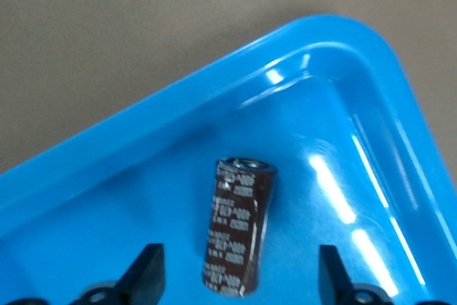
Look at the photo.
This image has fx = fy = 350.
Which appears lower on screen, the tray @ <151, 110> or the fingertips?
The fingertips
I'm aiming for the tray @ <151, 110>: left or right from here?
Left
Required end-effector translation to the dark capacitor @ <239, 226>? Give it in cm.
Left: 0.0 cm, up: 2.3 cm, back: 0.4 cm
